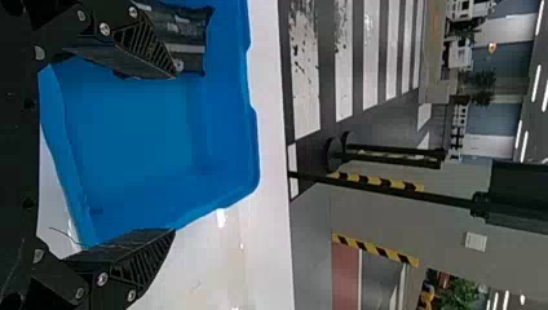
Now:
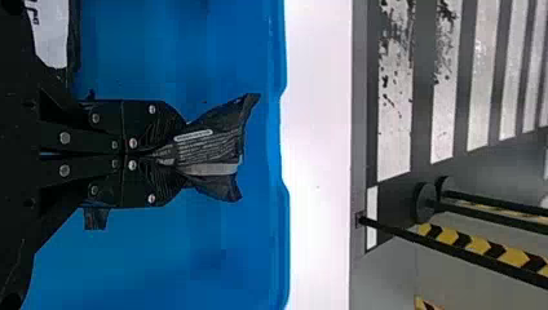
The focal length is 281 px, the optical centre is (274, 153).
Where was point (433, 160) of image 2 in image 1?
[338, 119]
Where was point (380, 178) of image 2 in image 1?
[297, 136]
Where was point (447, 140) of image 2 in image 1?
[348, 101]
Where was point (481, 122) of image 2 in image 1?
[372, 85]
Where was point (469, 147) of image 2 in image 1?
[364, 107]
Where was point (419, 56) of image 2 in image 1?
[322, 27]
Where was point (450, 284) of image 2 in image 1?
[356, 217]
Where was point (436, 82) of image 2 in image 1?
[336, 50]
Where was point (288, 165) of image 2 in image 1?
hidden
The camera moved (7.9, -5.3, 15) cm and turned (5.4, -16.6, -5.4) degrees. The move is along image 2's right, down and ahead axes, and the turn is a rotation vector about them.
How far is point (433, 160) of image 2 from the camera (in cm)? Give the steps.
Match in image 1: (338, 119)
Lens distortion: small
With the camera's turn undone = (338, 119) rotated by (-5.4, 16.6, 5.4) degrees = (434, 154)
Disparity in y = 154 - 160 = -6 px, too small to triangulate
Estimated depth: about 226.0 cm
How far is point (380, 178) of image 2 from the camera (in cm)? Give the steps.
Match in image 1: (297, 136)
Lens distortion: small
With the camera's turn undone = (297, 136) rotated by (-5.4, 16.6, 5.4) degrees = (384, 169)
Disparity in y = 169 - 178 = -9 px, too small to triangulate
Estimated depth: about 183.0 cm
